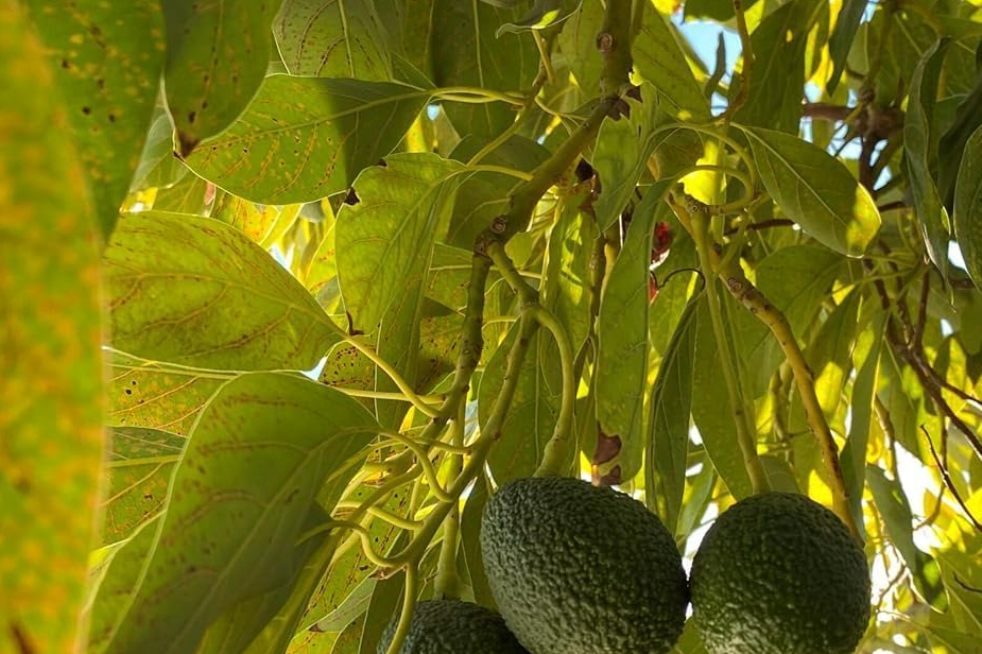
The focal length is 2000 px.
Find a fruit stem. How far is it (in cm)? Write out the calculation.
Position in the image: (724, 356)
Edge pixels: (692, 212), (759, 493)
Span in pixels = √((759 - 692)² + (493 - 212)²) = 289 px
True span ≈ 12.2 cm
Depth = focal length · true span / span in pixels = 2000 · 12.2 / 289 = 84.4 cm
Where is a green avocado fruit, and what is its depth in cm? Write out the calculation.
Position in the image: (584, 575)
Edge pixels: (495, 495), (667, 652)
Span in pixels = √((667 - 495)² + (652 - 495)²) = 233 px
True span ≈ 8.9 cm
Depth = focal length · true span / span in pixels = 2000 · 8.9 / 233 = 76.4 cm
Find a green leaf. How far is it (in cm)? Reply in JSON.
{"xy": [214, 552], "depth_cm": 60.4}
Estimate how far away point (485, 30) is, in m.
0.975
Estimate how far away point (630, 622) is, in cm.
76.2
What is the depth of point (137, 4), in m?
0.590
